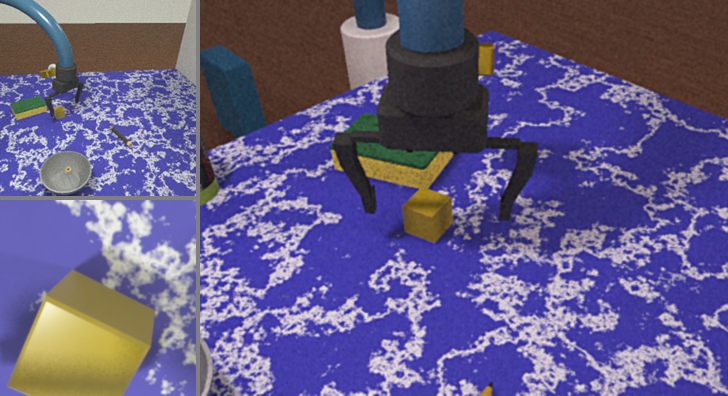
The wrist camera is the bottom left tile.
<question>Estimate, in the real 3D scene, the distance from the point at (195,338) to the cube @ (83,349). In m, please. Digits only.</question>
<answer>0.05</answer>
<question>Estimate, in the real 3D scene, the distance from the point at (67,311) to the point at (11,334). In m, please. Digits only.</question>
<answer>0.05</answer>
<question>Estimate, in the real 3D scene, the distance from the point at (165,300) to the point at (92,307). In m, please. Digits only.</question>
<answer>0.03</answer>
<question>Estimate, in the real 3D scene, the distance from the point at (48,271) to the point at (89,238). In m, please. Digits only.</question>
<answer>0.02</answer>
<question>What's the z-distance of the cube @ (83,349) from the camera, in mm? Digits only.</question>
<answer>106</answer>
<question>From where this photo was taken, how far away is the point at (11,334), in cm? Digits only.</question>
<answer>15</answer>
